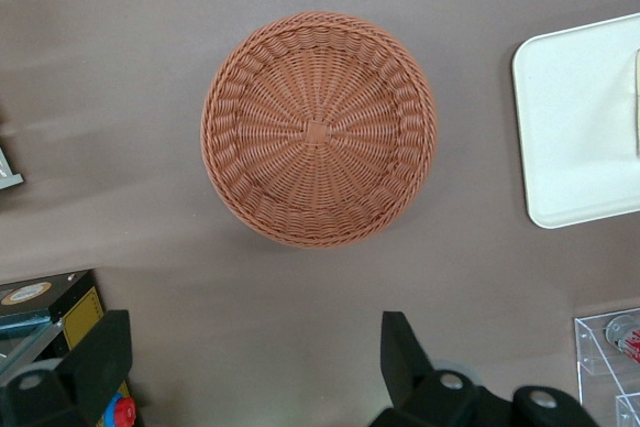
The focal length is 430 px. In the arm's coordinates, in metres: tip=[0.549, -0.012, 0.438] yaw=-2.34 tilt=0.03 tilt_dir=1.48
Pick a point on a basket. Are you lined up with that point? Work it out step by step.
Basket: at (319, 127)
Spot straight below the gripper: (288, 160)
Offset right in the image ~ 0.042 m
Offset up in the image ~ 0.045 m
Image right, in the arm's axes = (cos(yaw), sin(yaw)) = (cos(-2.34), sin(-2.34)) = (-0.696, -0.718)
Image up, in the arm's axes = (-sin(yaw), cos(yaw)) = (0.718, -0.696)
Move = offset right * image right + offset up * image up = 0.042 * (-0.696, -0.718) + 0.045 * (0.718, -0.696) = (0.003, -0.061) m
New position = tip + move = (0.549, -0.012) + (0.003, -0.061) = (0.552, -0.073) m
Distance to move = sqrt(0.003**2 + (-0.061)**2) = 0.061 m
Lined up (within 0.02 m)? 0.061 >= 0.02, so no
